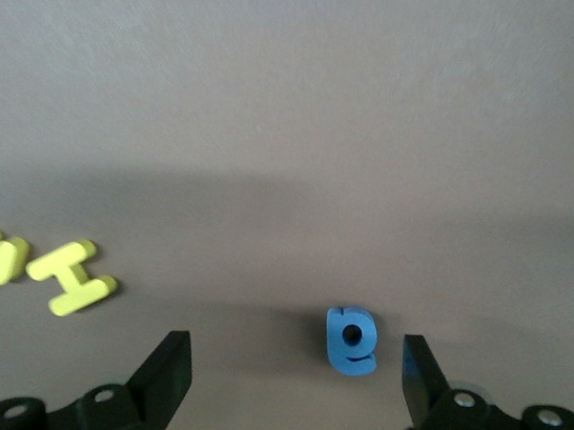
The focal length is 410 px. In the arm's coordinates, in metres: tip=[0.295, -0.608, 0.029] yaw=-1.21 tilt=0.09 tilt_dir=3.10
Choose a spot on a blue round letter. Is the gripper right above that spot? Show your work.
Blue round letter: at (350, 341)
Where the gripper would land: (304, 318)
Gap right in the picture ~ 0.023 m
Gap up in the picture ~ -0.010 m
Picture right, in the arm's axes = (cos(yaw), sin(yaw)) = (cos(-1.21), sin(-1.21)) = (0.353, -0.936)
Picture up, in the arm's axes = (-sin(yaw), cos(yaw)) = (0.936, 0.353)
Move = gap right * picture right + gap up * picture up = 0.023 * (0.353, -0.936) + (-0.010) * (0.936, 0.353) = (-0.001, -0.025) m
New position = tip + move = (0.295, -0.608) + (-0.001, -0.025) = (0.294, -0.633) m
Distance to move = sqrt((-0.001)**2 + (-0.025)**2) = 0.025 m
Lined up (within 0.02 m)? 0.025 >= 0.02, so no
